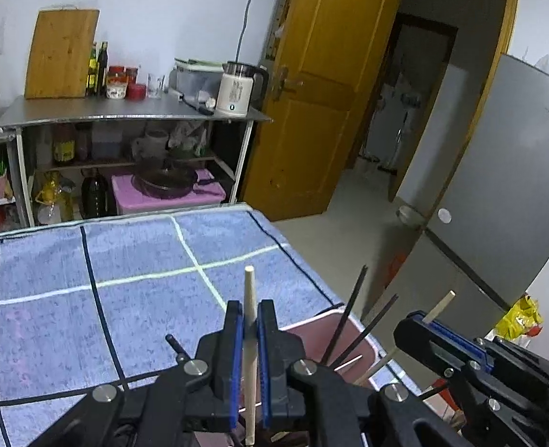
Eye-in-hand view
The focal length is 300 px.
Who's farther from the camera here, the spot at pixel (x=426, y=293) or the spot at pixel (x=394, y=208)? Looks like the spot at pixel (x=394, y=208).
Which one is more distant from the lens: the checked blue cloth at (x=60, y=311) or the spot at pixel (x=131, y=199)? the spot at pixel (x=131, y=199)
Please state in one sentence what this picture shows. The picture shows a black robotic gripper above a table with a blue lined covering, in a kitchen-like room with a shelf unit, a wooden door and a large grey appliance.
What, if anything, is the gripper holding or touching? A light wooden chopstick-like stick.
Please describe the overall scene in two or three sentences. A black gripper is positioned over a table with a blue covering marked by light and dark lines, near a pink container with dark sticks protruding from it. Behind the table, a metal shelf unit holds a cutting board, bottles, jars, an electric kettle and a pan. An open wooden door and a tall grey appliance stand on the right side of the room.
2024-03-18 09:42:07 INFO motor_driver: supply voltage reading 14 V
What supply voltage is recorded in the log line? The recorded supply voltage is 14 V.
